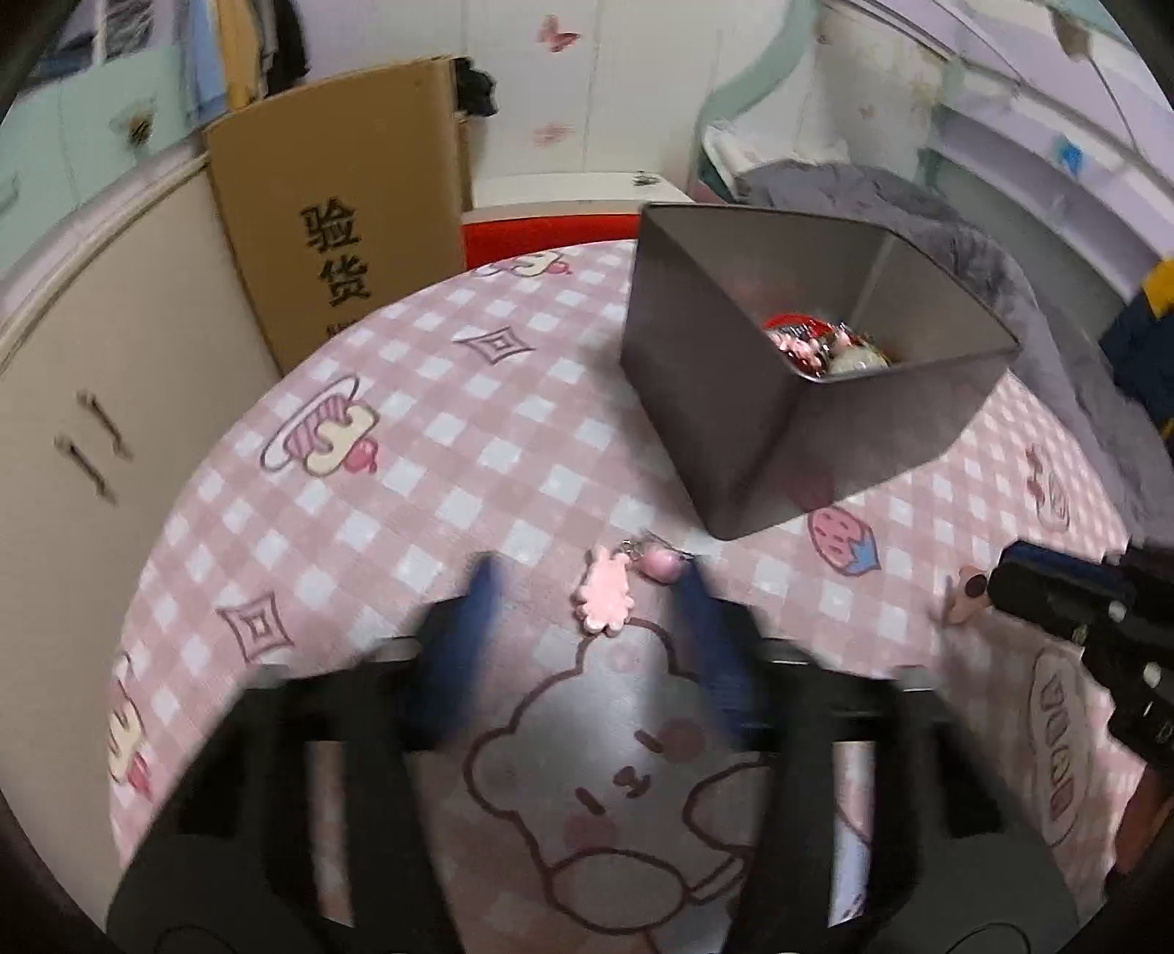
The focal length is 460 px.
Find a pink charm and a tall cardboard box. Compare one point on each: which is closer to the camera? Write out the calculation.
Pink charm: pixel (605, 601), depth ≈ 12.2 cm
Tall cardboard box: pixel (336, 180), depth ≈ 57.0 cm
Compare the depths: 12.2 < 57.0
Answer: pink charm
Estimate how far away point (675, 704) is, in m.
0.105
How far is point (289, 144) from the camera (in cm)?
48.2
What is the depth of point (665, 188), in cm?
120.9
